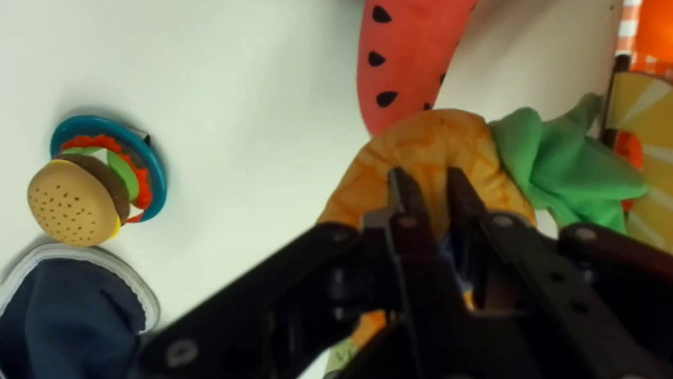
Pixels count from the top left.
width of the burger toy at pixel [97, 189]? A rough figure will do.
A grasp on the burger toy at pixel [97, 189] requires a jaw opening of about 87 mm.
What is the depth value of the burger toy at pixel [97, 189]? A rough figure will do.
The burger toy at pixel [97, 189] sits 337 mm from the camera.
